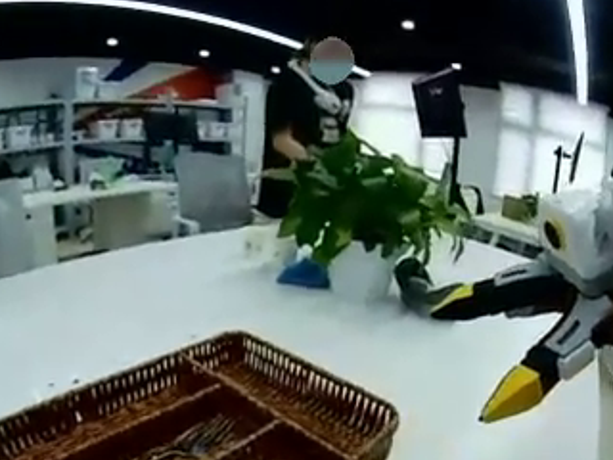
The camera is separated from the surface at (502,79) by 4.65 metres.
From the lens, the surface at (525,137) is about 4.52 metres away.
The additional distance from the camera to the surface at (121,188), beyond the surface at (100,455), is 2.49 metres.
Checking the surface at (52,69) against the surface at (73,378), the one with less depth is the surface at (73,378).
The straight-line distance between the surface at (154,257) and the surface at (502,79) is 5.19 metres.
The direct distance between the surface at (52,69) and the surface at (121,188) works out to 2.45 metres.
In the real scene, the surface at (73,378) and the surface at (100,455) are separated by 0.19 metres, point to point.
